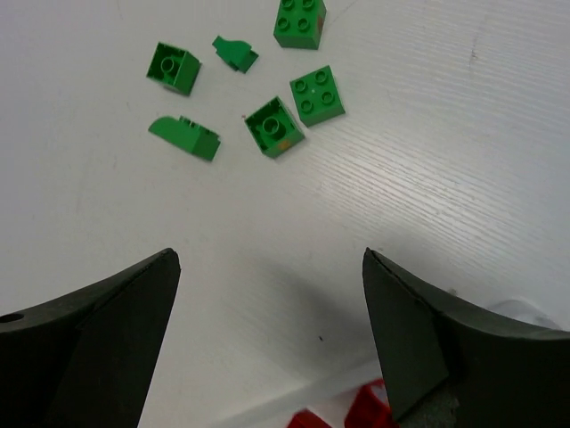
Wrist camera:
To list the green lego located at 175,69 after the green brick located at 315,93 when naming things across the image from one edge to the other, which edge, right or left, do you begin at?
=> right
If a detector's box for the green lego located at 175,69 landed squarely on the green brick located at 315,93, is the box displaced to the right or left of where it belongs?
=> right
